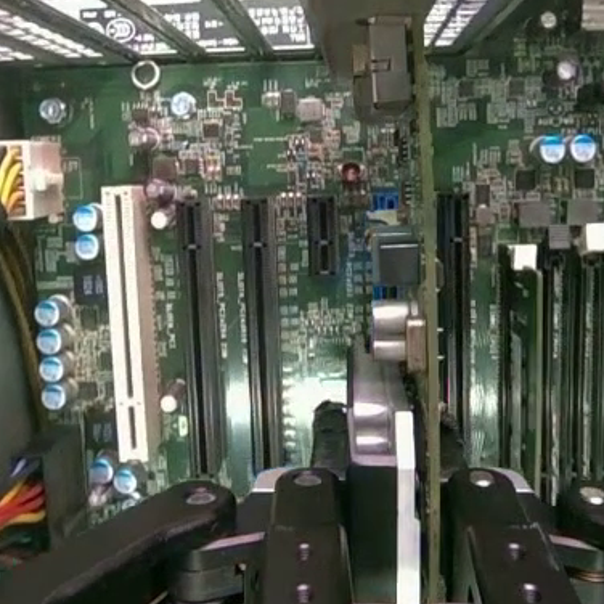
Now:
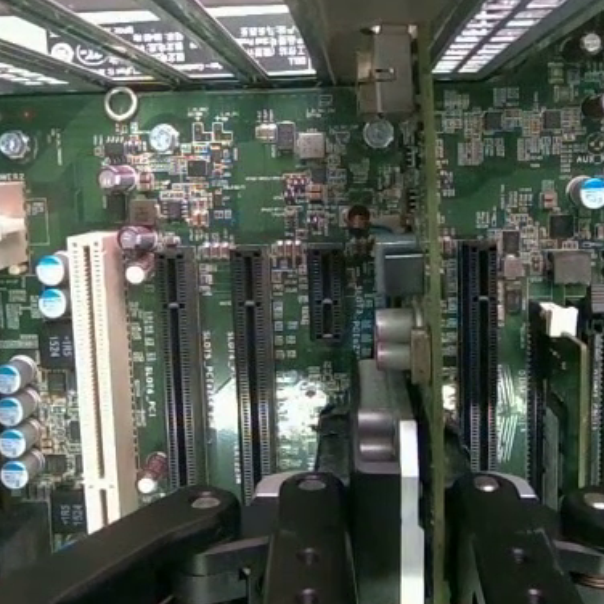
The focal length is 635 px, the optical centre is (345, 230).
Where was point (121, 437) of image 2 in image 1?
[146, 364]
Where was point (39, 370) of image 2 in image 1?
[73, 307]
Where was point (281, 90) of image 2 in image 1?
[284, 63]
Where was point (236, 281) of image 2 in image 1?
[246, 227]
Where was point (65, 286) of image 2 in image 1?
[98, 231]
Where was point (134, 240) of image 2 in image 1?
[158, 190]
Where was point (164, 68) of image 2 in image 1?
[188, 42]
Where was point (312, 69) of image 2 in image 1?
[311, 44]
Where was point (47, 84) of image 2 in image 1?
[84, 56]
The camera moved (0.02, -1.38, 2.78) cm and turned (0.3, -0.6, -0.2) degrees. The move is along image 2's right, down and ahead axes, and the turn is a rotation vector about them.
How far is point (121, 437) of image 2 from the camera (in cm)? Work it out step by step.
Match in image 1: (146, 364)
Lens distortion: small
With the camera's turn undone = (146, 364) rotated by (-0.3, 0.6, 0.2) degrees = (153, 366)
Disparity in y = 366 - 437 = -71 px
Pixels from centre = 366 - 230 = 136 px
Depth = (focal length * move down - pixels from centre * move ahead) / disparity = (635 * (-1.38) - 136 * 2.78) / (-71) = (-876.3 - 378.08) / (-71) = -1254.38 / (-71) = 17.7 cm
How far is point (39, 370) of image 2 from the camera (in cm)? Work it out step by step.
Match in image 1: (73, 307)
Lens distortion: small
With the camera's turn undone = (73, 307) rotated by (-0.3, 0.6, 0.2) degrees = (80, 309)
Disparity in y = 309 - 370 = -61 px
Pixels from centre = 309 - 230 = 79 px
Depth = (focal length * move down - pixels from centre * move ahead) / disparity = (635 * (-1.38) - 79 * 2.78) / (-61) = (-876.3 - 219.62) / (-61) = -1095.92 / (-61) = 18.0 cm
